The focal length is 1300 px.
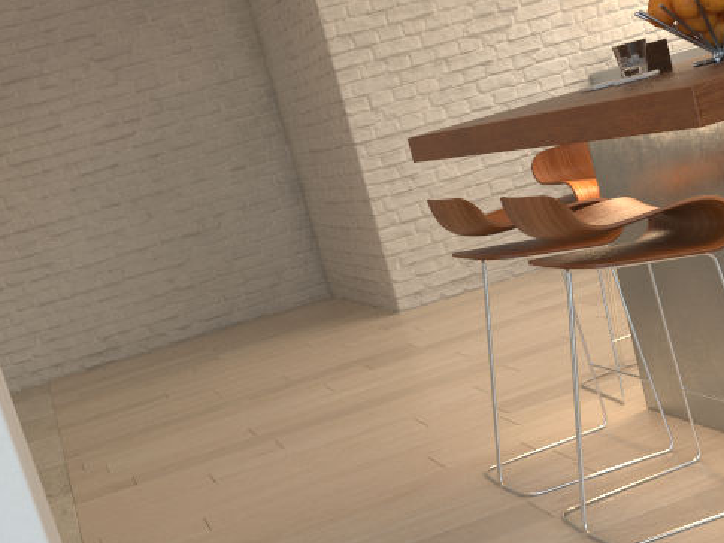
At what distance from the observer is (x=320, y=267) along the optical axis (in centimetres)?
827

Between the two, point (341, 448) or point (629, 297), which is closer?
point (629, 297)

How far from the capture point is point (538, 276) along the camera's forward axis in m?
6.77

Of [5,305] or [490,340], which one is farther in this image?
[5,305]

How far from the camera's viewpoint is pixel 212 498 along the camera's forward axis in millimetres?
4070

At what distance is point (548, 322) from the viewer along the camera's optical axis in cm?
545

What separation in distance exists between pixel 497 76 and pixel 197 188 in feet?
6.98

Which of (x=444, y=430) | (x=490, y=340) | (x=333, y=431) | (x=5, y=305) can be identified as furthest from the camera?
(x=5, y=305)

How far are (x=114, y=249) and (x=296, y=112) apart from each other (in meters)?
1.37

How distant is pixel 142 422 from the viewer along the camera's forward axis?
570cm

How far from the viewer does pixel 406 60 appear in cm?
675

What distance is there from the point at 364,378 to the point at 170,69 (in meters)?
3.30

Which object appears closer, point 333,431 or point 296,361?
point 333,431

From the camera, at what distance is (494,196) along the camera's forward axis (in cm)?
690

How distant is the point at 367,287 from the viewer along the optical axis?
7.29 m

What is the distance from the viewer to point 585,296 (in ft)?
19.2

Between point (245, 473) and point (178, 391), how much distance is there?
2.04 m

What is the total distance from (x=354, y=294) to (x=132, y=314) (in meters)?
1.39

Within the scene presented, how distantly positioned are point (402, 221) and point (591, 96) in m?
3.68

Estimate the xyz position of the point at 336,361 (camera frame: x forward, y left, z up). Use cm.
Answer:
(590, 11, -41)

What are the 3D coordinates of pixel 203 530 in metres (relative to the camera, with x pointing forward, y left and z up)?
(3.74, 0.46, -0.75)

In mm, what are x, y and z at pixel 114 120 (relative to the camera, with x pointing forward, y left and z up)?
(7922, 1455, 874)

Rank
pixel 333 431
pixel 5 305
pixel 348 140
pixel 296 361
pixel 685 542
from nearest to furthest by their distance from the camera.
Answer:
1. pixel 685 542
2. pixel 333 431
3. pixel 296 361
4. pixel 348 140
5. pixel 5 305
